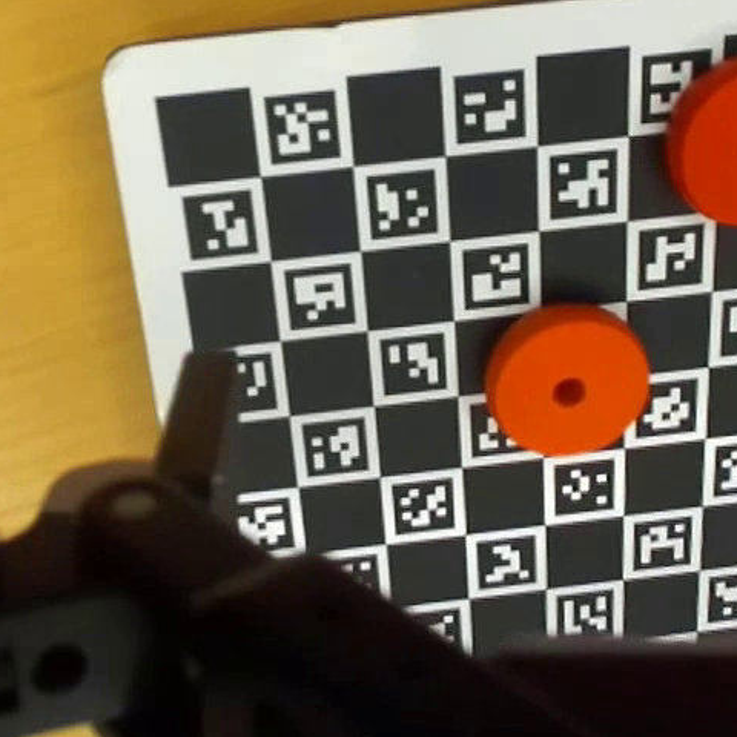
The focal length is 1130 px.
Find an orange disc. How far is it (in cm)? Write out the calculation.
Position in the image: (568, 361)
Endpoints: (485, 380), (648, 380)
Span in the image = 648 - 485 = 163 px
Real span: about 3.7 cm
Distance = focal length * real span / span in the image = 1130 * 3.7 / 163 = 25.7 cm
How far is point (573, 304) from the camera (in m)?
0.26
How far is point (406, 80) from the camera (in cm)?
23.6
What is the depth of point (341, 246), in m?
0.25
